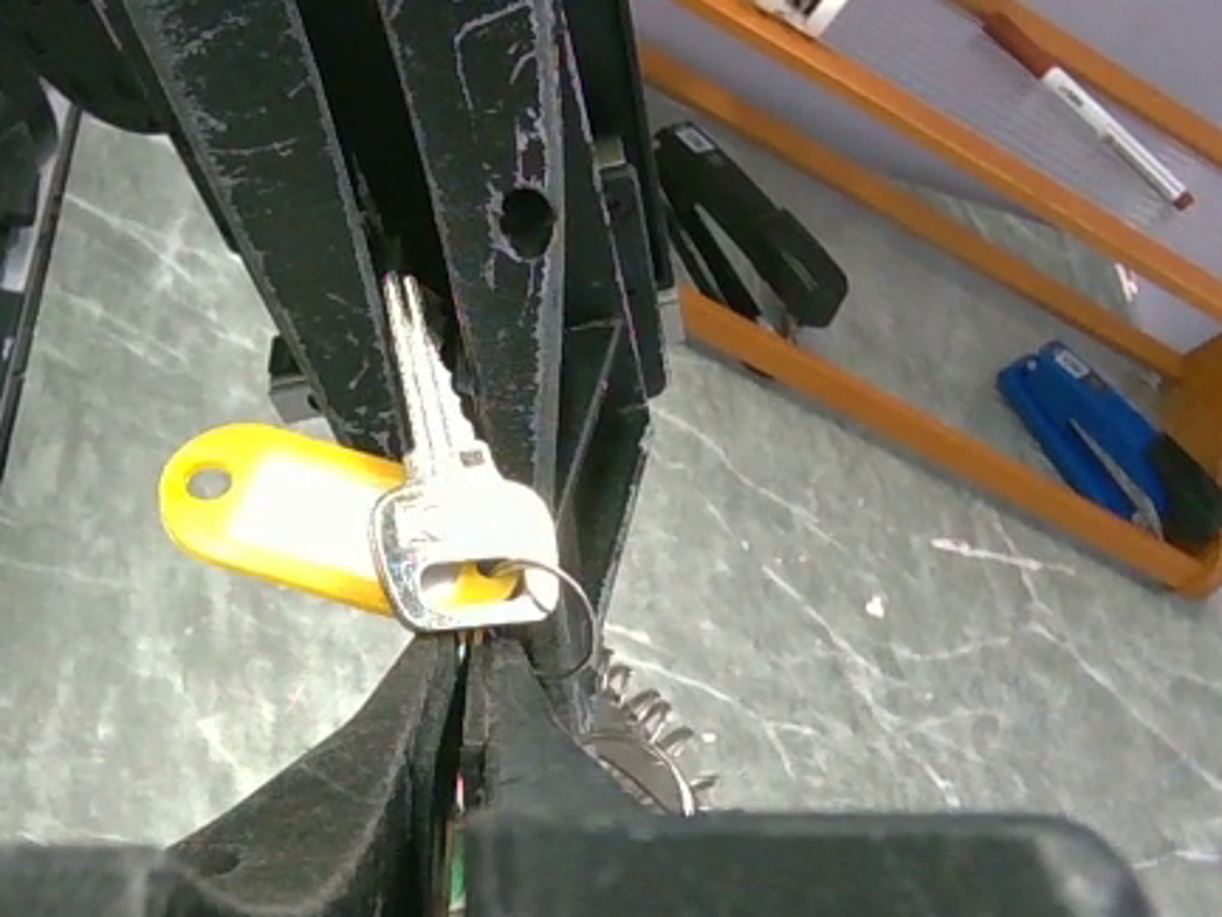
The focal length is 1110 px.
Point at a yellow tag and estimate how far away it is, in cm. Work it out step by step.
Location: (261, 500)
Edge pixels: (166, 471), (369, 532)
Span in the image = sqrt((369 - 166)^2 + (532 - 471)^2) = 212 px
Actual span: about 2.8 cm
Distance from the camera = focal length * actual span / span in the image = 1110 * 2.8 / 212 = 14.7 cm
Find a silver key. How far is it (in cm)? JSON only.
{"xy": [455, 514], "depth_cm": 14.2}
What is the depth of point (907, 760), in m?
0.56
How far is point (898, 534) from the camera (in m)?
0.62
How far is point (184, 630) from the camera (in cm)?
45.6
